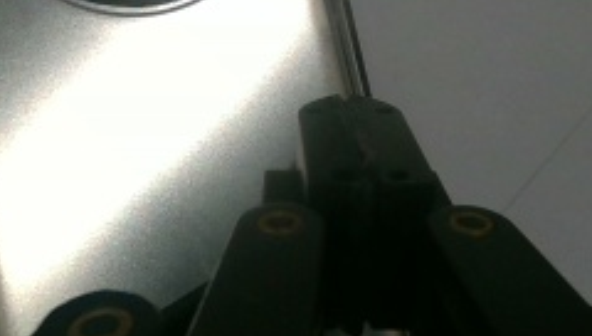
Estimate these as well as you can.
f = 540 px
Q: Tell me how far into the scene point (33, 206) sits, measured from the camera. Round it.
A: Its depth is about 10 cm.
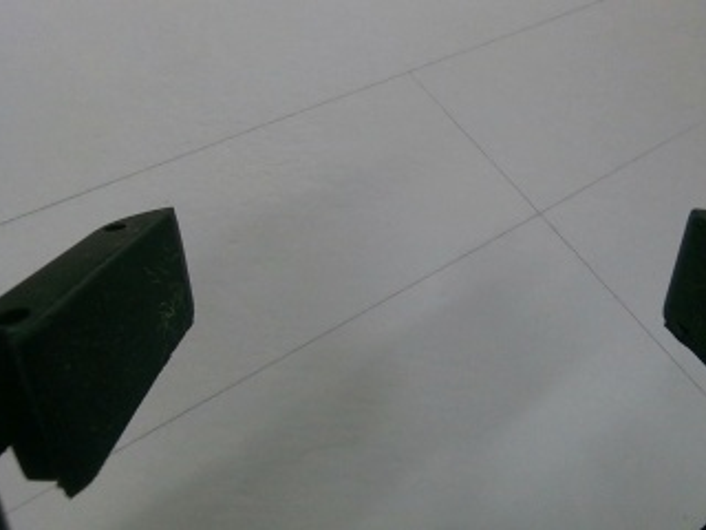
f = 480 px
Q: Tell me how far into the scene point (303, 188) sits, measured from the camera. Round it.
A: Its depth is about 19 cm.
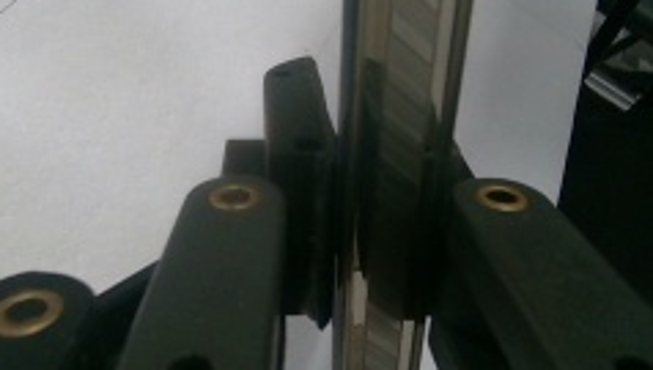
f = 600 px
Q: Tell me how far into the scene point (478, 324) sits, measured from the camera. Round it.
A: Its depth is about 8 cm.
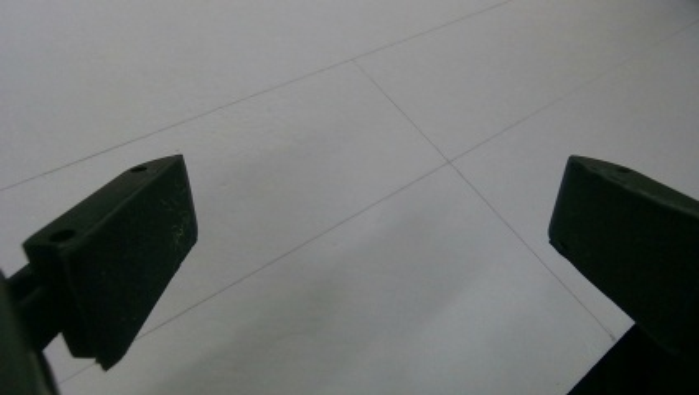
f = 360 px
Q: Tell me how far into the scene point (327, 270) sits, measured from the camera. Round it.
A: Its depth is about 16 cm.
